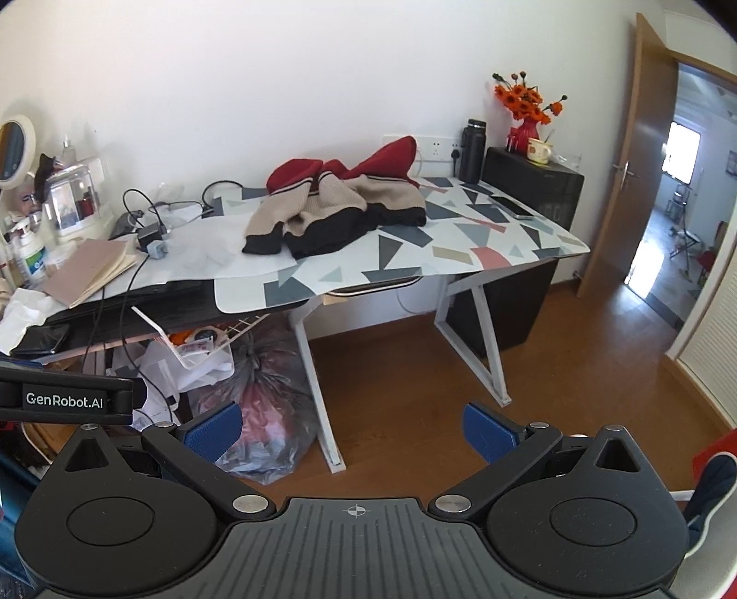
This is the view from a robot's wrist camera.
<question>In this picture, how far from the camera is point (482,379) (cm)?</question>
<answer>The camera is 132.1 cm from point (482,379).</answer>
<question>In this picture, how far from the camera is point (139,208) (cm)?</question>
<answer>The camera is 81.0 cm from point (139,208).</answer>
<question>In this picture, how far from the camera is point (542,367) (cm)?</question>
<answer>The camera is 142.8 cm from point (542,367).</answer>
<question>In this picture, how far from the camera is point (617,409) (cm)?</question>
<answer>The camera is 123.7 cm from point (617,409).</answer>
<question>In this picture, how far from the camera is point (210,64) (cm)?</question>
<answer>The camera is 66.3 cm from point (210,64).</answer>
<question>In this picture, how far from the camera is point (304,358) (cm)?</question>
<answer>The camera is 105.7 cm from point (304,358).</answer>
